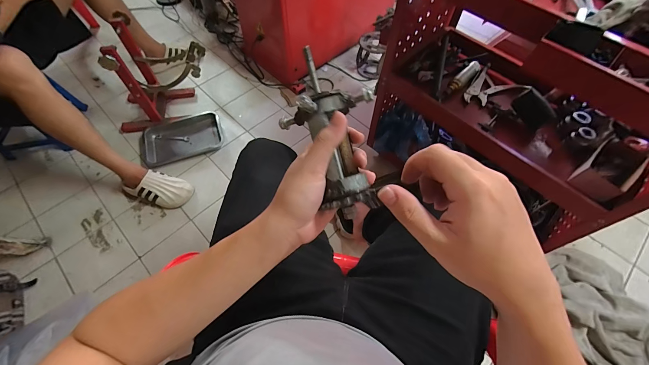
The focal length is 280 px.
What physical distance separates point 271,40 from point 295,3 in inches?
10.30

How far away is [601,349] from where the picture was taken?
0.771 m

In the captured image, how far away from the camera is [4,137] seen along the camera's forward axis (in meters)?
1.071

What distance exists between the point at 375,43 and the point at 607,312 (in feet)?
4.114

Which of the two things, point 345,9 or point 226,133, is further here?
point 345,9

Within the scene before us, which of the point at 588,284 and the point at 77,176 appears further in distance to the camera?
the point at 77,176

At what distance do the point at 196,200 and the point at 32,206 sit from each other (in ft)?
1.917

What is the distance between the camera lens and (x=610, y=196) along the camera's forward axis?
63.8 cm

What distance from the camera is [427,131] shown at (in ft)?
3.267

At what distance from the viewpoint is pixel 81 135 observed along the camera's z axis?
2.649ft

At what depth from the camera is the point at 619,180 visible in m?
0.645

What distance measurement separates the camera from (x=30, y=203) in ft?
3.364

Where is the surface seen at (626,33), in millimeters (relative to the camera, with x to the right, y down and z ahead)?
(520, -257, 487)

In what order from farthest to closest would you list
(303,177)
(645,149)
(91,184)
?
(91,184) > (645,149) > (303,177)

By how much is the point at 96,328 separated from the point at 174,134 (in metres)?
1.062

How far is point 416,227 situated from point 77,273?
113.9 cm

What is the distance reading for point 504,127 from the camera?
0.812m

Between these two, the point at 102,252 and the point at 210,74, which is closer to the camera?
the point at 102,252

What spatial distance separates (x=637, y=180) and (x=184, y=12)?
6.195 ft

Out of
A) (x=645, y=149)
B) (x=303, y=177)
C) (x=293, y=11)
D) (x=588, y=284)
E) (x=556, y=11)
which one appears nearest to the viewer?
(x=303, y=177)

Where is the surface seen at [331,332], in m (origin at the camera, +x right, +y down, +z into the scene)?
(0.008, 0.171, 0.322)

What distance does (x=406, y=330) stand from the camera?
1.234ft

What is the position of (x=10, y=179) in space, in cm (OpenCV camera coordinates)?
(-115.5, -1.2, 104.2)
